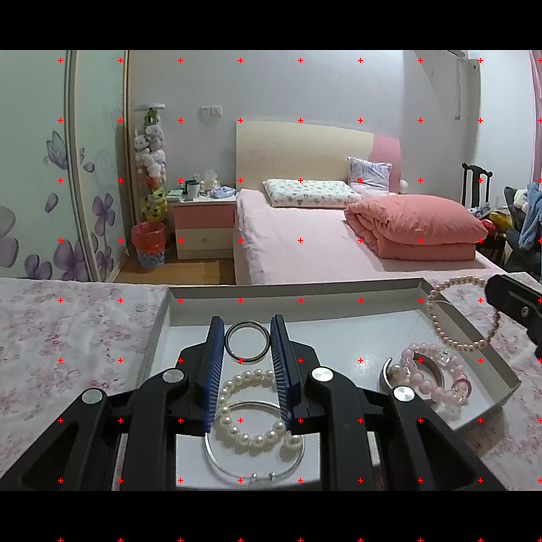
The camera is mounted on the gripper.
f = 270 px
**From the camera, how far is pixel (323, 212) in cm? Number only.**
171.7

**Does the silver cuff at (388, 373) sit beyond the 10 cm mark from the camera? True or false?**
true

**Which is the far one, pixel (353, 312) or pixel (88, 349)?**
pixel (353, 312)

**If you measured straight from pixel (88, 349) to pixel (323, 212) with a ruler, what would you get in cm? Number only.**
165.3

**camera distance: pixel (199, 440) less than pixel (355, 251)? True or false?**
true

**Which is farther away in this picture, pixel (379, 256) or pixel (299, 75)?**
pixel (299, 75)

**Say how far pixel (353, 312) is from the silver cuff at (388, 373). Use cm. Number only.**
10.2

